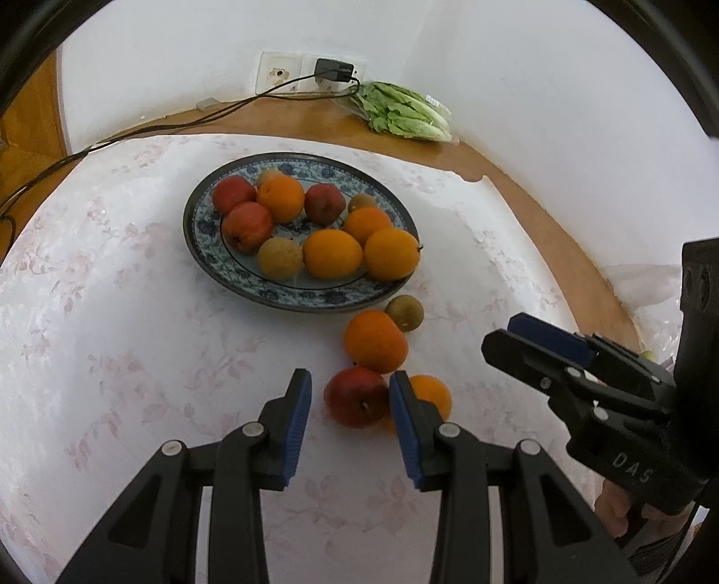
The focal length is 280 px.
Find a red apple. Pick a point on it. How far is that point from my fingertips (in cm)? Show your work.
Where the fingertips would meet: pixel (347, 380), depth ≈ 13.1 cm
Red apple: pixel (355, 398), depth ≈ 11.8 cm
Forward = object depth - fingertip depth = 11.8 - 13.1 = -1.3 cm
Right of the fingertips ≈ 0.4 cm
Down from the fingertips ≈ 0.5 cm
Distance = sqrt(forward^2 + right^2 + down^2) = sqrt((-1.3)^2 + 0.4^2 + 0.5^2) = 1.4 cm
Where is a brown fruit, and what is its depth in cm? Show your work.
Position in the image: (405, 313)
Opposite edges: (394, 297), (419, 326)
Size in the image = sqrt((419 - 394)^2 + (326 - 297)^2) = 38 px
Physical size ≈ 2.4 cm
Distance from the camera = focal length * physical size / size in the image = 280 * 2.4 / 38 = 17.7 cm
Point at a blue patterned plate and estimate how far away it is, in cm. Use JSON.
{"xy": [225, 265], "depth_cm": 15.6}
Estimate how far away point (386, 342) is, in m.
0.14
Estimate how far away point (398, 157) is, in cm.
34.9
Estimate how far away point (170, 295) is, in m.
0.14
